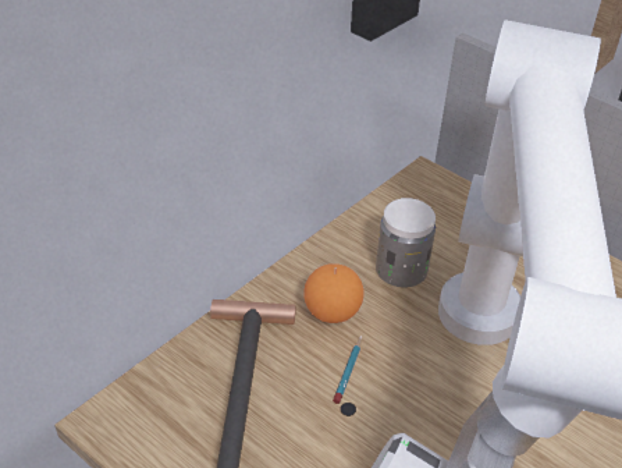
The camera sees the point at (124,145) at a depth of 247.0 cm.
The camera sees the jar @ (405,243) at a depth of 107.3 cm.
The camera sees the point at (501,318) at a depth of 105.1 cm.
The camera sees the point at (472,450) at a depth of 62.7 cm.
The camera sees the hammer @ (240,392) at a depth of 96.5 cm.
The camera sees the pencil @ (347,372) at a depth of 101.1 cm.
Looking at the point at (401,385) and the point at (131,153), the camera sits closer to the point at (401,385).
